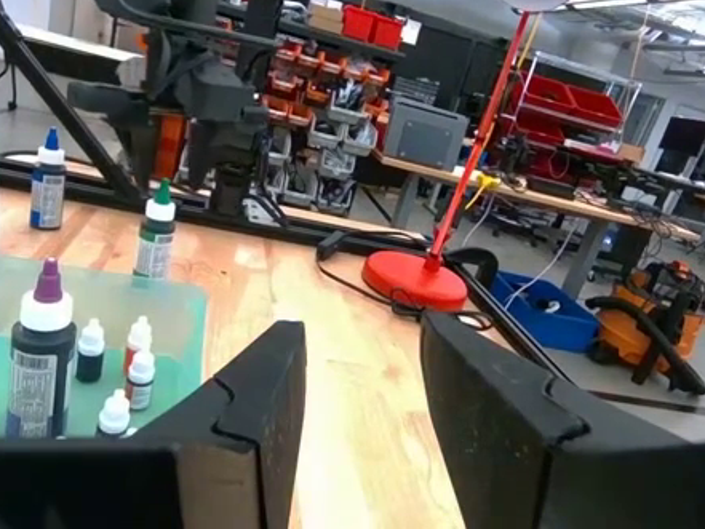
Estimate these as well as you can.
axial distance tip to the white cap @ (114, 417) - 159 millimeters
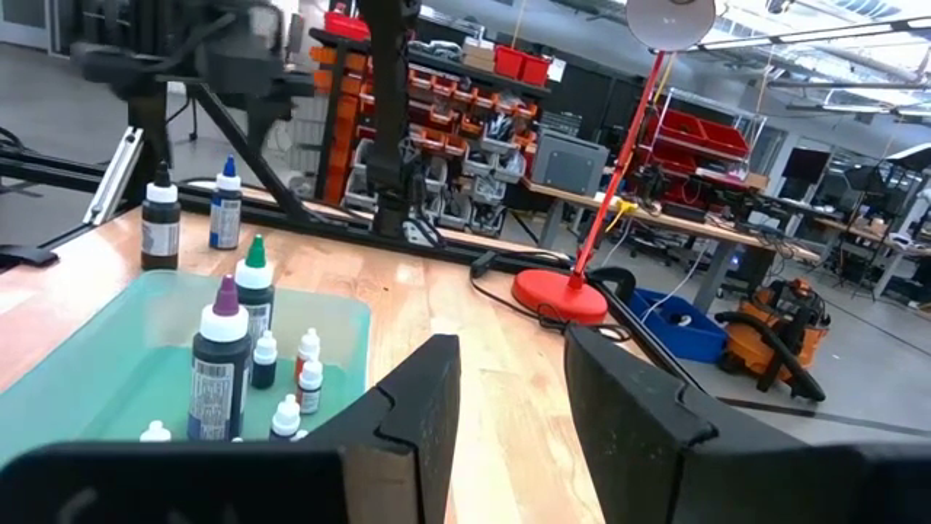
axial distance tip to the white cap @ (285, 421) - 160 millimeters
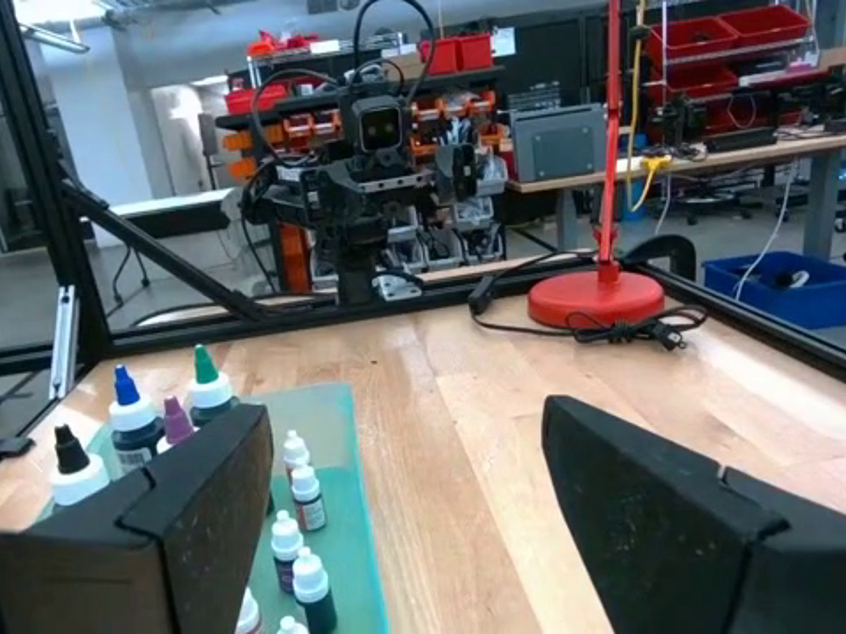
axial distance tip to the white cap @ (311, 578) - 123 millimeters
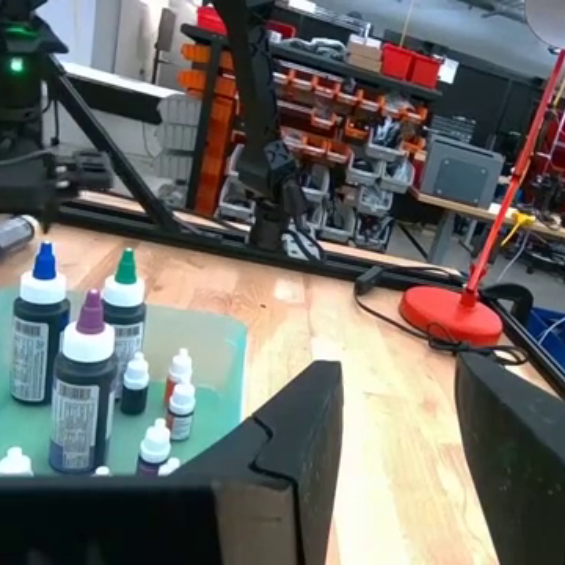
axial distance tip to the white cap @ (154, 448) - 160 millimeters
